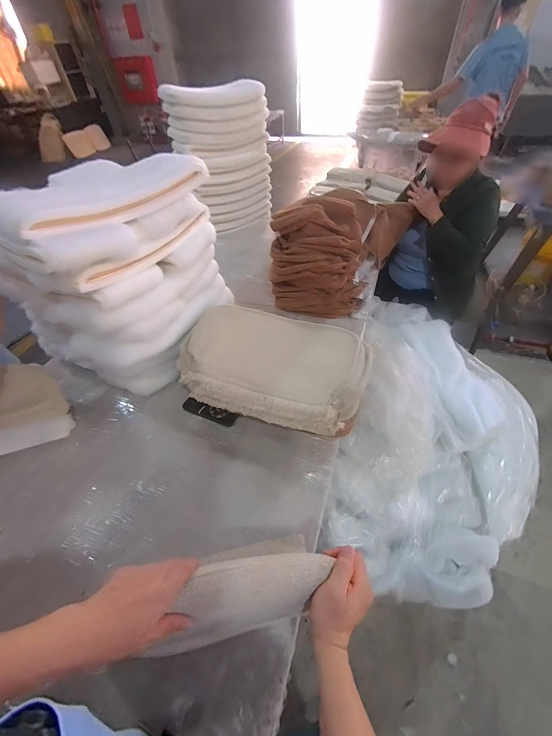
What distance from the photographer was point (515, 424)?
3.357ft

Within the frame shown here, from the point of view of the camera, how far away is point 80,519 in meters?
0.678

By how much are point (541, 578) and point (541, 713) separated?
1.248 ft

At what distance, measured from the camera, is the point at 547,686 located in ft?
3.211

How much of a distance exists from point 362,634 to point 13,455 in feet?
4.083

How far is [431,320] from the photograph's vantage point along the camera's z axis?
1260mm

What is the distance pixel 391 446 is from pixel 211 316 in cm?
62.4

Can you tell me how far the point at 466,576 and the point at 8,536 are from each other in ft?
3.703

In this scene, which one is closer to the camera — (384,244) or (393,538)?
(393,538)

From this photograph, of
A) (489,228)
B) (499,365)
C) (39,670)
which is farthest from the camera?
(499,365)

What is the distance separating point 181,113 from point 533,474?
1970 mm

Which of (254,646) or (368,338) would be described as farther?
(368,338)

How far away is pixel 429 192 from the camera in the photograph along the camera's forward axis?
4.418 ft

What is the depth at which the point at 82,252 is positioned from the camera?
592mm

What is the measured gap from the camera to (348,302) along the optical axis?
112.3 centimetres

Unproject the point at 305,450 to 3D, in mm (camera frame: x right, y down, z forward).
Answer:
(75, 206, 763)

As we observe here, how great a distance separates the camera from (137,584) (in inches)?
15.79

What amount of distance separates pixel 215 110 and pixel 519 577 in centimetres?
231.1

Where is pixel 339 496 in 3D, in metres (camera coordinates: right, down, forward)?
(0.176, 0.355, 0.840)

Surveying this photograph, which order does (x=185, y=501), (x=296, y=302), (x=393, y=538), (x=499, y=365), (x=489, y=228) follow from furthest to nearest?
(x=499, y=365) > (x=489, y=228) > (x=296, y=302) > (x=393, y=538) > (x=185, y=501)

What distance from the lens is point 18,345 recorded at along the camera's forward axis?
2249 millimetres

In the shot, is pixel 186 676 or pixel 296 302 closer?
pixel 186 676

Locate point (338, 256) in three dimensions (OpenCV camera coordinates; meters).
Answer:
(0.211, -0.380, 1.032)
